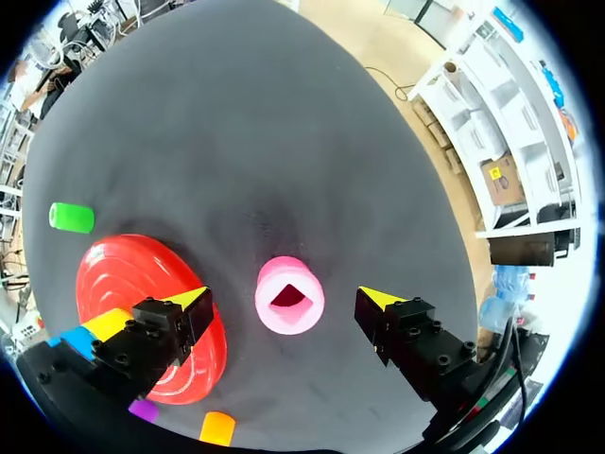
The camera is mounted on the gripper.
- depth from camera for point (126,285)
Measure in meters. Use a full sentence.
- The estimated depth of point (126,285) from the camera is 0.111 meters.
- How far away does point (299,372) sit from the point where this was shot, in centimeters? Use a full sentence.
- The distance from the camera to point (299,372) is 13.9 centimeters.
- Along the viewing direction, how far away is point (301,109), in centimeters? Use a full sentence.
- From the viewpoint of this photo, point (301,109) is 16.1 centimeters away.
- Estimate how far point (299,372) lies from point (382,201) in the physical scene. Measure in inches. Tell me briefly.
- Straight-line distance, point (382,201) to point (299,372): 6.5 inches.
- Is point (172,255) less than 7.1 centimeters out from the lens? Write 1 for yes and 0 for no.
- 0
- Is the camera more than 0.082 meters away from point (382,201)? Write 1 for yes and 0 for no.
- 1
